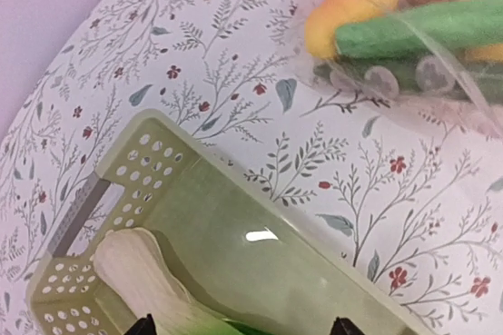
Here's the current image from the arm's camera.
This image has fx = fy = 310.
Would a small move of the gripper to the camera's right take it farther from the green cucumber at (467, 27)?
=> no
From the camera's perspective, should a hand pushing the green cucumber sideways away from the gripper start on its right or left side?
=> left
